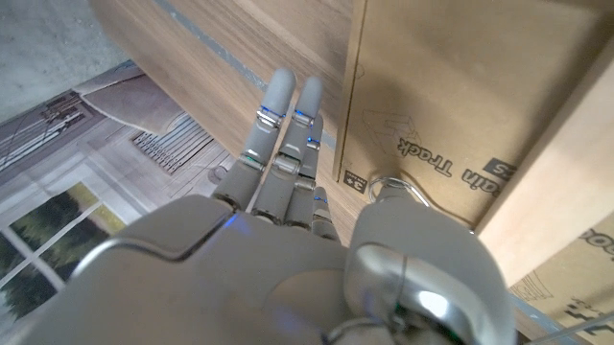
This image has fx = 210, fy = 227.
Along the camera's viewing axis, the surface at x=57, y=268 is 409 mm out.
